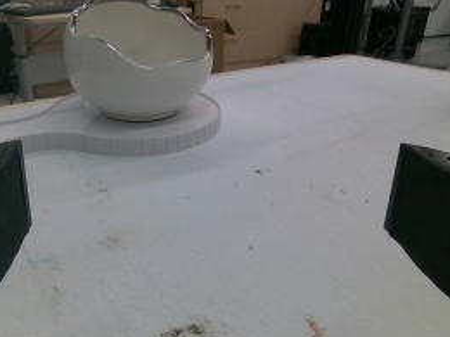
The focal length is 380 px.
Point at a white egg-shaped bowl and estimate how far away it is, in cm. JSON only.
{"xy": [137, 49], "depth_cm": 38.2}
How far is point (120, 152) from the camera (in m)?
0.305
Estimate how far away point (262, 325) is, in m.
0.157
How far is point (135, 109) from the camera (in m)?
0.318
